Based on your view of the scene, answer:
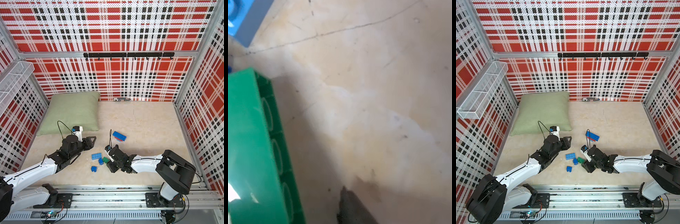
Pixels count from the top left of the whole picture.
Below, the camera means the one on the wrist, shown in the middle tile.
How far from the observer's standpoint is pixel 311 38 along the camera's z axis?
112mm

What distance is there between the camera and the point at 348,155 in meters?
0.112

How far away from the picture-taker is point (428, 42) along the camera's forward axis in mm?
117

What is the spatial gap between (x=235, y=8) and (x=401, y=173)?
9.7 cm

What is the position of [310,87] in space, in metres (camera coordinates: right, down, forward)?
(-0.014, -0.011, 0.111)

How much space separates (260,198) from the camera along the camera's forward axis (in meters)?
0.077

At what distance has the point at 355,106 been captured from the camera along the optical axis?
0.113m

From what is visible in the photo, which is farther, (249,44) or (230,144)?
(249,44)

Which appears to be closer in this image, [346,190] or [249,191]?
[249,191]

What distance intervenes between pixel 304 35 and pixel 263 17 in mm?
23

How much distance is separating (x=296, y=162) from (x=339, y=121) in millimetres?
27

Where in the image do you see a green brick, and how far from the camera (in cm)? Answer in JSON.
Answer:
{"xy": [256, 174], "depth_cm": 7.7}

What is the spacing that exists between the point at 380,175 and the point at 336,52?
5.5 cm

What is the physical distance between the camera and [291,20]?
4.35 inches

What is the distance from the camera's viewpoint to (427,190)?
0.378 feet

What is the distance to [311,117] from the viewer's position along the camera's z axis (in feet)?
0.364

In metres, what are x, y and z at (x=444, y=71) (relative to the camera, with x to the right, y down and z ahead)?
(0.044, -0.018, 0.117)
